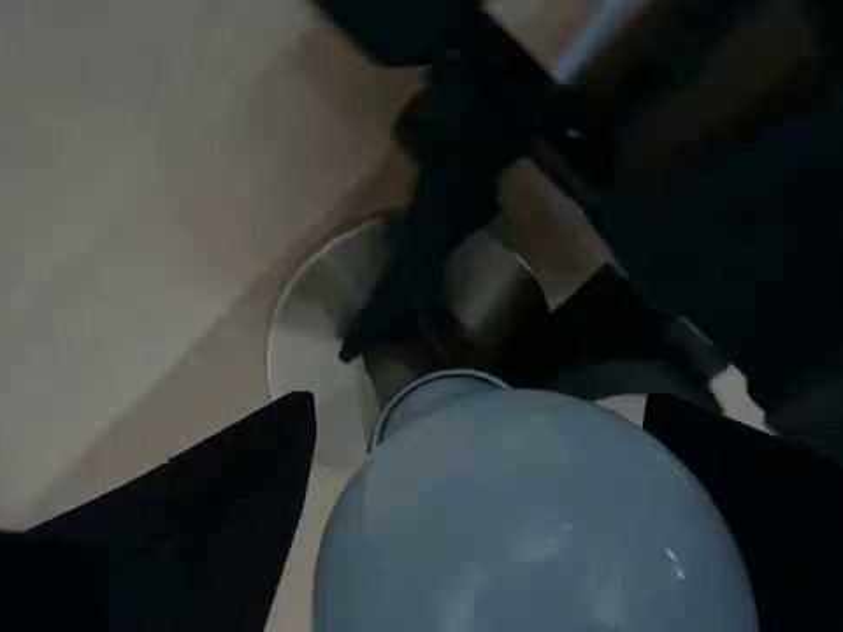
| the bulb seen at (x=533, y=511) lateral offset | Right: 0.3 cm |
